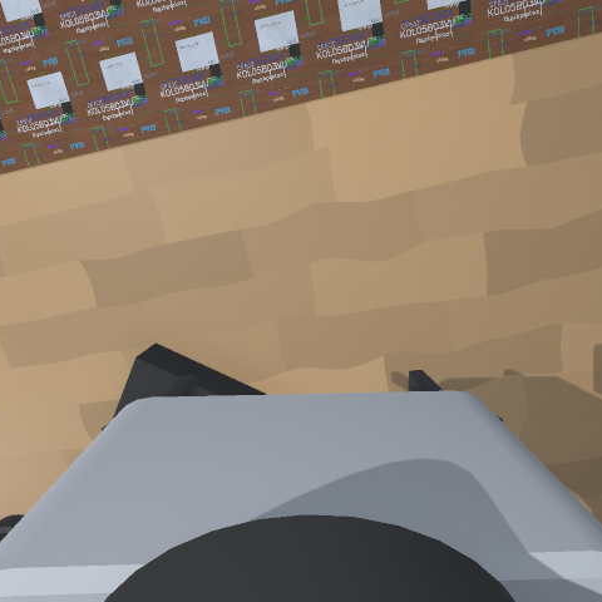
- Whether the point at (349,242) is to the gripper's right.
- yes
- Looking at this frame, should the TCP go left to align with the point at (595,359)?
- no
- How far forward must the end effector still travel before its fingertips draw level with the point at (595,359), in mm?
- 158 millimeters
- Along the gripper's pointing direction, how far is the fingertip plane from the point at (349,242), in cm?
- 17.6 centimeters
